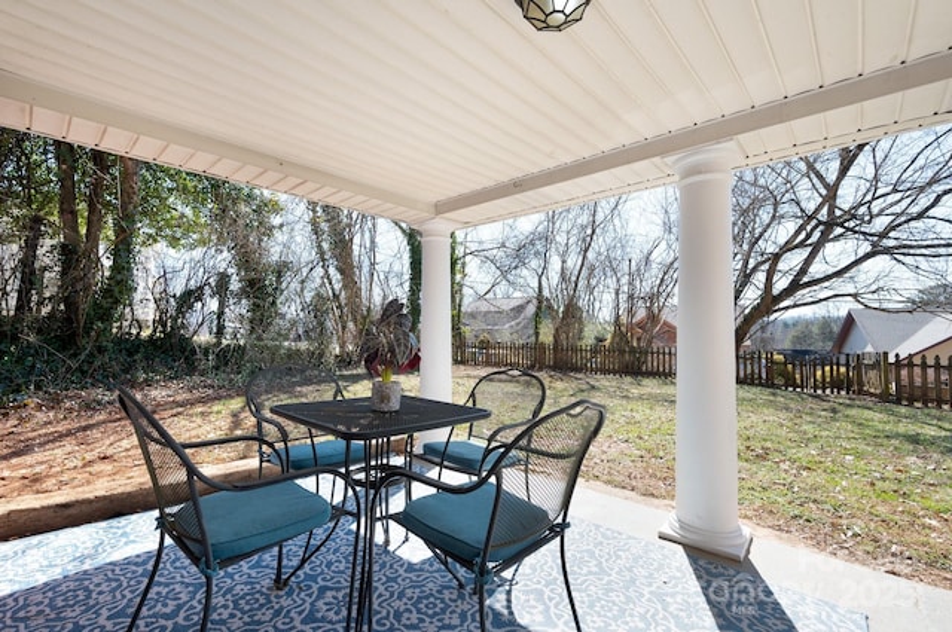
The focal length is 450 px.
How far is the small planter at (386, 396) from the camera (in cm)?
241.4
